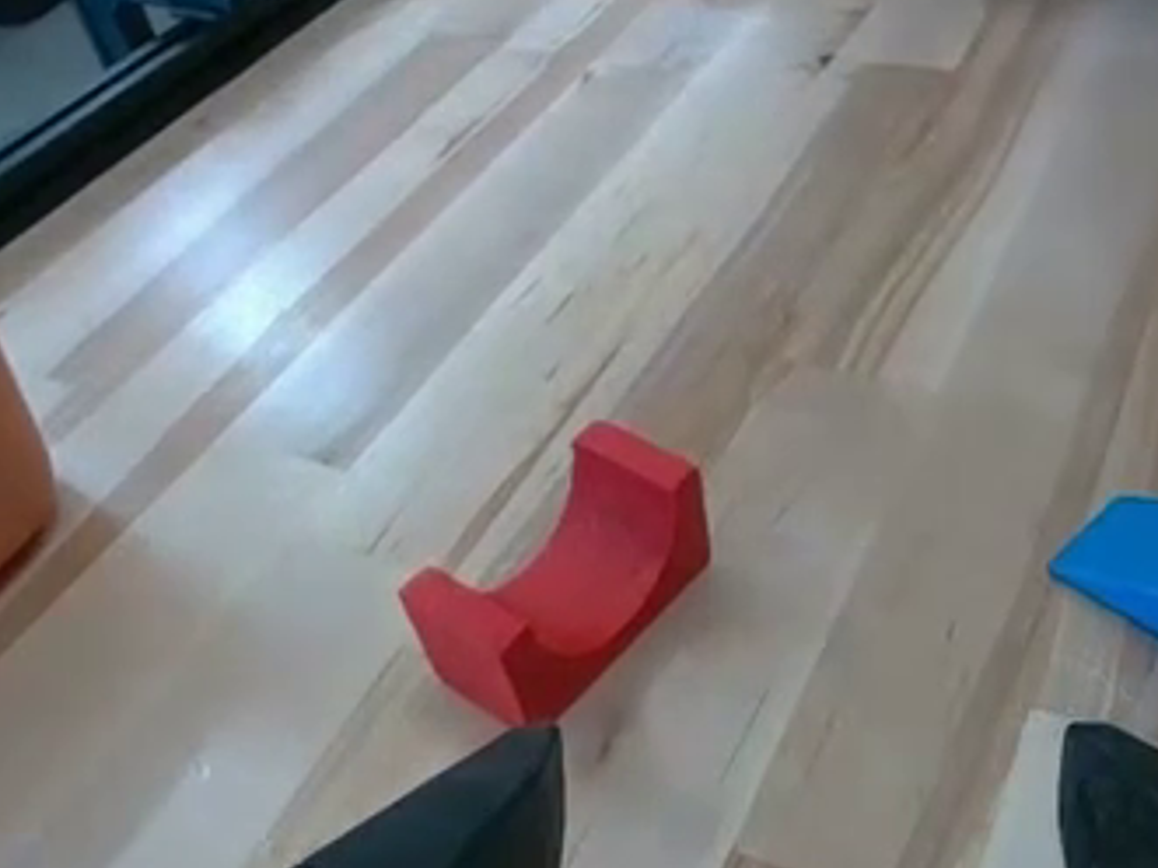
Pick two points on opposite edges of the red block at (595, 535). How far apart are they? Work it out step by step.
Actual span: about 6.6 cm
Edges: (448, 683), (676, 455)
Span in pixels = sqrt((676 - 448)^2 + (683 - 455)^2) = 322 px
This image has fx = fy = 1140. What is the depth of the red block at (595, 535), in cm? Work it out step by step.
Distance from the camera = focal length * actual span / span in pixels = 1140 * 6.6 / 322 = 23.4 cm
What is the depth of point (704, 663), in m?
0.24
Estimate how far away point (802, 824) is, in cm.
21.2
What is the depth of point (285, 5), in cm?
47.1
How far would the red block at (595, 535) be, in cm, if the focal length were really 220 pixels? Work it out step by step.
Distance from the camera = focal length * actual span / span in pixels = 220 * 6.6 / 322 = 4.5 cm
